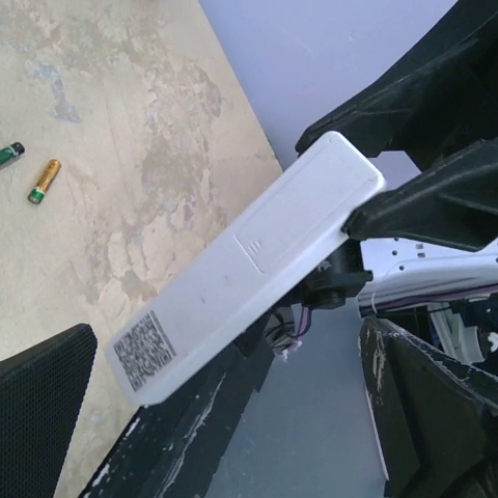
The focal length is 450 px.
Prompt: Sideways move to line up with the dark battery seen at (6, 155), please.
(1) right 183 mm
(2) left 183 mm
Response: 2

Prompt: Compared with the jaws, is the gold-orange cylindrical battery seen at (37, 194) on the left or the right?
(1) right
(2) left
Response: 2

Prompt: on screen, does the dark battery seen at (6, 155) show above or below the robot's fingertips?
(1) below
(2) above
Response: 2

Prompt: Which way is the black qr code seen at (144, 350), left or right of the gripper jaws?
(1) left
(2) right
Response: 1

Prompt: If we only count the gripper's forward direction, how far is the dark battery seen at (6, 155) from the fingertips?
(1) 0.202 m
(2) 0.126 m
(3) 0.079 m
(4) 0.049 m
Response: 1

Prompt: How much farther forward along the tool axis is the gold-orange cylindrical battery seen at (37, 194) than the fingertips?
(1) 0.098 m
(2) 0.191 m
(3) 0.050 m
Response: 2

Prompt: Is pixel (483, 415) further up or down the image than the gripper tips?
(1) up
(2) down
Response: 2

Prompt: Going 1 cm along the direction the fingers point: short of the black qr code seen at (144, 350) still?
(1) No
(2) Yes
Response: 2

